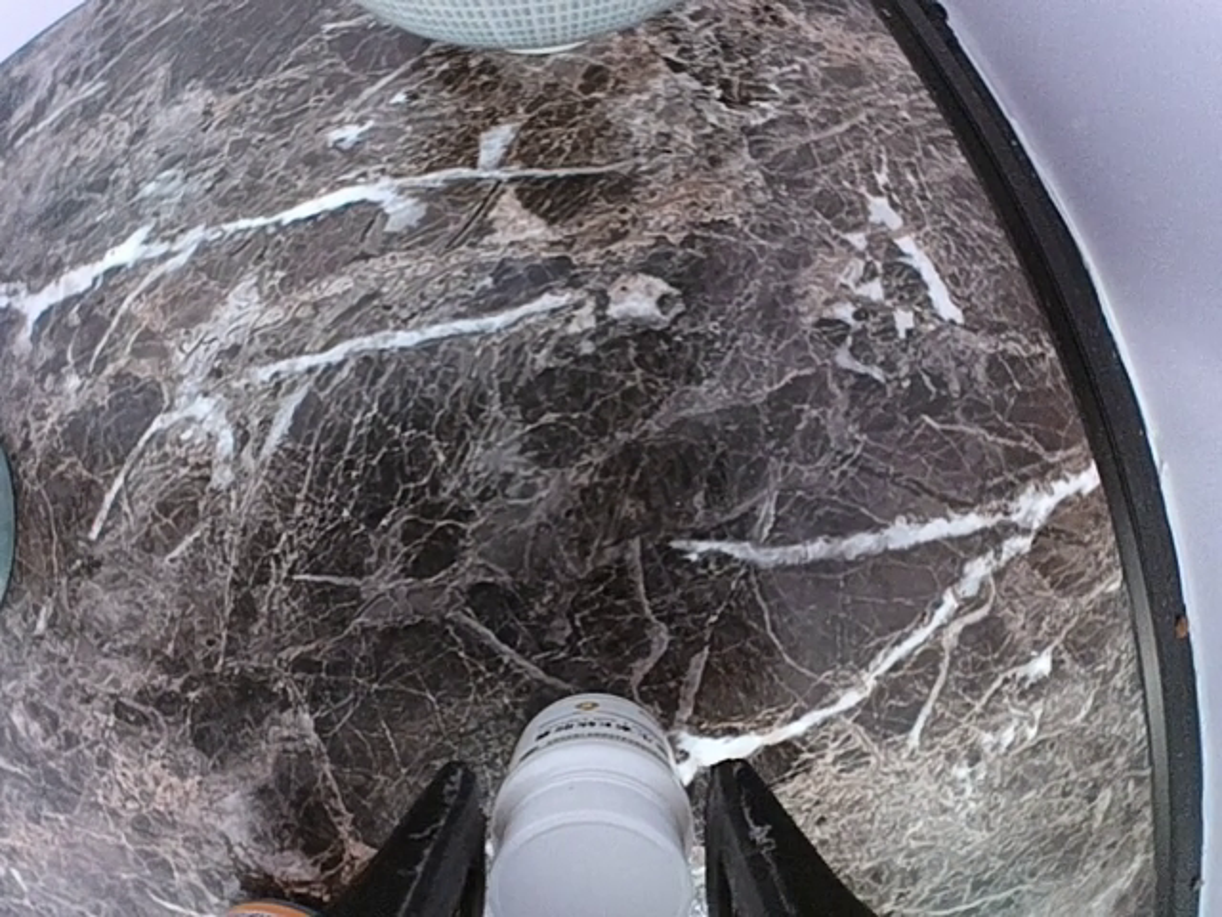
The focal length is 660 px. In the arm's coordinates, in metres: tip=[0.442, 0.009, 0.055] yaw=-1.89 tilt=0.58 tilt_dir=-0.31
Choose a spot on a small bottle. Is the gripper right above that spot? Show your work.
Small bottle: at (592, 810)
Where the gripper would land: (596, 792)
Gap right in the image ≈ -0.001 m
Gap up in the image ≈ 0.002 m
Image right, in the arm's axes = (cos(yaw), sin(yaw)) = (cos(-1.89), sin(-1.89)) = (-0.314, -0.949)
Image up, in the arm's axes = (-sin(yaw), cos(yaw)) = (0.949, -0.314)
Move = gap right × image right + gap up × image up = -0.001 × (-0.314, -0.949) + 0.002 × (0.949, -0.314) = (0.002, 0.000) m
Target = tip + move = (0.442, 0.009) + (0.002, 0.000) = (0.444, 0.009) m
Length of the move = √(0.002² + 0.000²) = 0.002 m
Lined up (within 0.02 m)? 0.002 < 0.02, so yes
